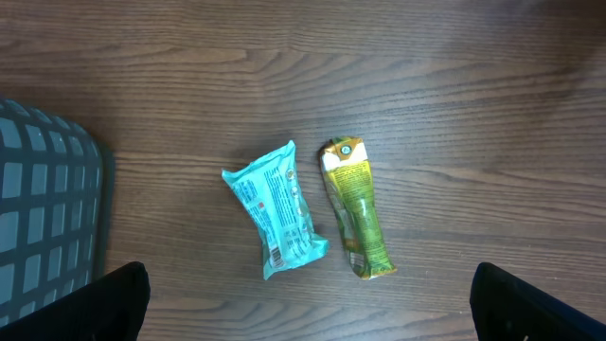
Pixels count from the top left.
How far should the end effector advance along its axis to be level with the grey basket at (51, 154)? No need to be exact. about 15 centimeters
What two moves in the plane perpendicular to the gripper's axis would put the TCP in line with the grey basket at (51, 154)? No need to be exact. left by 20 centimeters and down by 2 centimeters
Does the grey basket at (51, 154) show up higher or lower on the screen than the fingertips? higher
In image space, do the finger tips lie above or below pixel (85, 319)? above
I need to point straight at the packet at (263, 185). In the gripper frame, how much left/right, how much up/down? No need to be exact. left by 4 centimeters and down by 8 centimeters
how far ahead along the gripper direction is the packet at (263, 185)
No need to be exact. about 21 centimeters
